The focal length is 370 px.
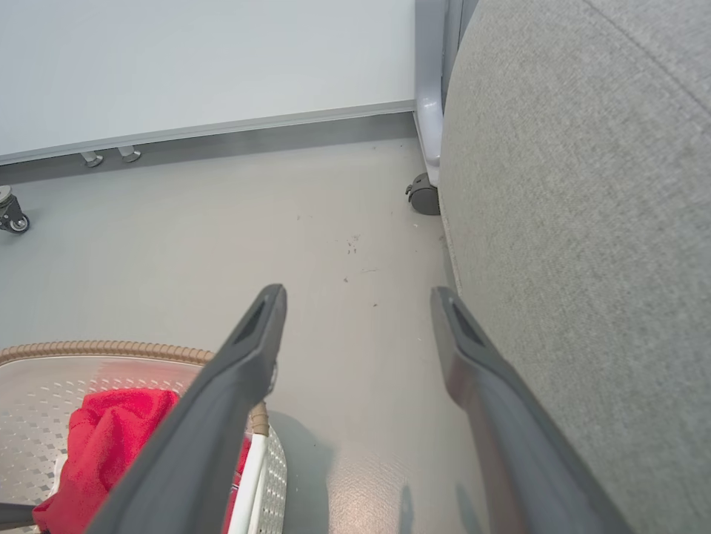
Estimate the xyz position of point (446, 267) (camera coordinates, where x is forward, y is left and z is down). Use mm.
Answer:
(483, -120, 0)

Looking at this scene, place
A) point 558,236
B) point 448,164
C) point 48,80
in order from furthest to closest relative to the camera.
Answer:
point 48,80 → point 448,164 → point 558,236

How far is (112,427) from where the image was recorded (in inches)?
11.64

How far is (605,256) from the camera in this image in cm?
12.8

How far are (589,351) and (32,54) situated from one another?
31.19 inches

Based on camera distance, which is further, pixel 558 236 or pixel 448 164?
pixel 448 164

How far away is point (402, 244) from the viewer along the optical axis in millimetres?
515

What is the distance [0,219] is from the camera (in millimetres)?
594

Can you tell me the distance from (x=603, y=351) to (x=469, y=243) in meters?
0.149

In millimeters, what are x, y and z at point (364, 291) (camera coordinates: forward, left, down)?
(473, -12, 31)

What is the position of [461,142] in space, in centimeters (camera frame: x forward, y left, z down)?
(28.7, -8.3, -9.8)

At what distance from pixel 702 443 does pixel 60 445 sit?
19.53 inches

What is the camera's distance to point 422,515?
32.3cm

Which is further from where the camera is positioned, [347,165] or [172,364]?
[347,165]

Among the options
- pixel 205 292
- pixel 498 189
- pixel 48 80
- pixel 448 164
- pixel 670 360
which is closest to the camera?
pixel 670 360

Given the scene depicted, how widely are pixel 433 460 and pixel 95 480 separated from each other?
0.289m

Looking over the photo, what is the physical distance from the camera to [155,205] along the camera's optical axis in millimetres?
635

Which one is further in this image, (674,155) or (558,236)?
(558,236)

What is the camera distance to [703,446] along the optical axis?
9.1cm

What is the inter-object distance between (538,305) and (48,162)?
101.8 centimetres

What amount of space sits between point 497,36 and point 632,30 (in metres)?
0.107

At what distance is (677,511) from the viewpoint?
0.311 feet

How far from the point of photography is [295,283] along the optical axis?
494mm
